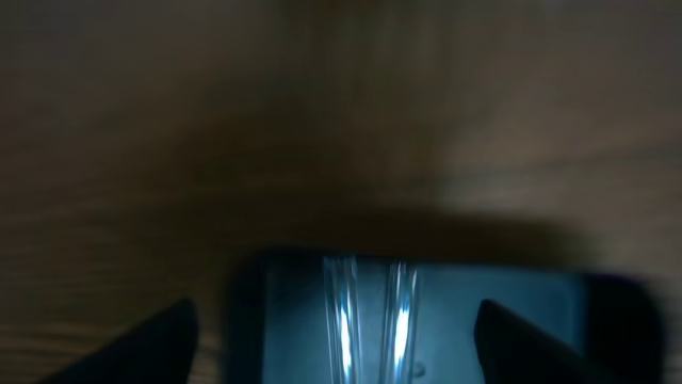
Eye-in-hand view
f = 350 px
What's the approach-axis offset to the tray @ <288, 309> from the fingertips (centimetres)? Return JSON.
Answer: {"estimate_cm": 6.4}
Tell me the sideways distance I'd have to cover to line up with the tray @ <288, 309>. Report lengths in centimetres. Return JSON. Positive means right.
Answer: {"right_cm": -2.6}
